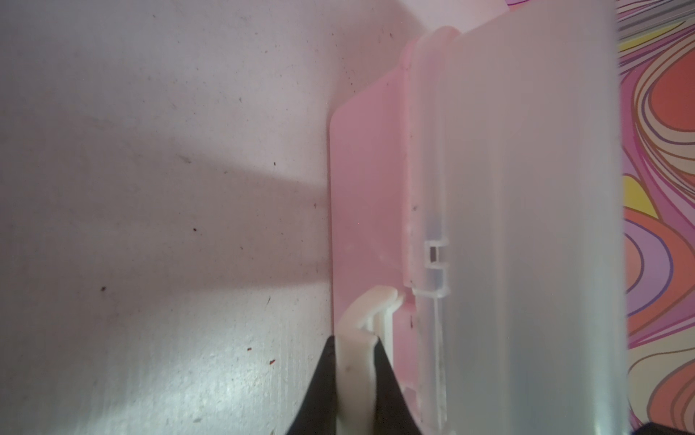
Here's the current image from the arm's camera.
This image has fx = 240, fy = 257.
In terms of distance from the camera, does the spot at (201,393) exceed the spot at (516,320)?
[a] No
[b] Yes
[b] Yes
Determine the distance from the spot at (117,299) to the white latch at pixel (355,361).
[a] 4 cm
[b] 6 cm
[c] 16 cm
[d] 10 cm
[d] 10 cm
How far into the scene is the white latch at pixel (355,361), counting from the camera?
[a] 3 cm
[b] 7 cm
[b] 7 cm
